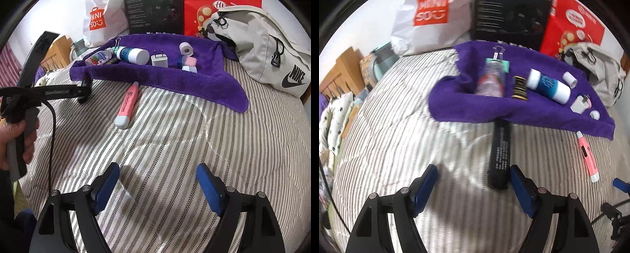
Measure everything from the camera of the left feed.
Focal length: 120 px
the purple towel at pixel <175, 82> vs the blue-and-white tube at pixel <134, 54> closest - The purple towel
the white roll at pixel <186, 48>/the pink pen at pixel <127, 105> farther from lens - The white roll
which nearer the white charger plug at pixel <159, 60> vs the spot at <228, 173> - The spot at <228, 173>
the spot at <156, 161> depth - 4.9 inches
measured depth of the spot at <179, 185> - 4.2 inches
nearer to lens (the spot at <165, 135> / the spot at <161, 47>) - The spot at <165, 135>
